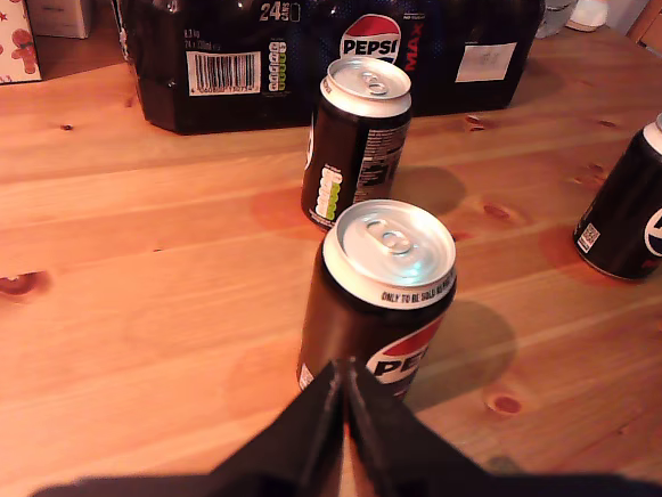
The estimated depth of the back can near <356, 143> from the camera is 329 millimeters.
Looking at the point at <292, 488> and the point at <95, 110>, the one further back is the point at <95, 110>.
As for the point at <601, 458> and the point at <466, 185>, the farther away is the point at <466, 185>.
